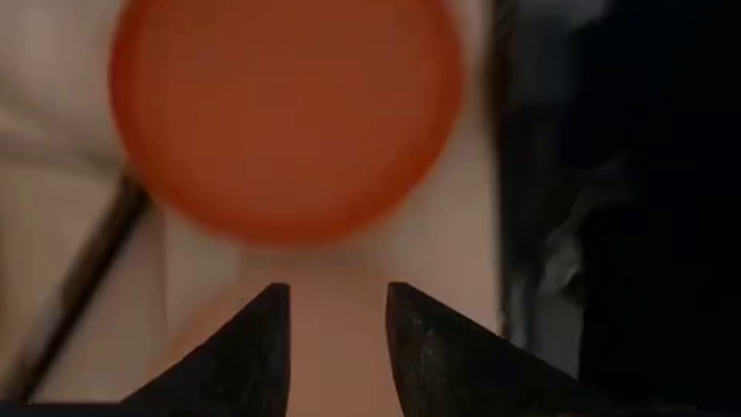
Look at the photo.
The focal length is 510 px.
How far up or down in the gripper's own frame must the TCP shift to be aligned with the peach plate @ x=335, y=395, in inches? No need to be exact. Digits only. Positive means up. -5
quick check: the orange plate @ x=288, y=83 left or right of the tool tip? left
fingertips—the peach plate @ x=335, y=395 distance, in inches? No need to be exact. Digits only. 8
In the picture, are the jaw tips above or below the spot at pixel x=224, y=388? Above.
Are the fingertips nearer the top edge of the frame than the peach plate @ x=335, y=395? Yep.
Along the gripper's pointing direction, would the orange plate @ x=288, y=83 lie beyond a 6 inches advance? Yep.
